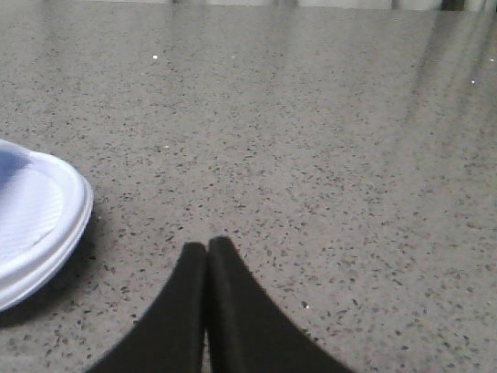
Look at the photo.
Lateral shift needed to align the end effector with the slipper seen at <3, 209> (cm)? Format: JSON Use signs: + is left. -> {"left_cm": 8.9}
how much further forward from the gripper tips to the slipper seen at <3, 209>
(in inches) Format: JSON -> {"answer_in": 3.1}
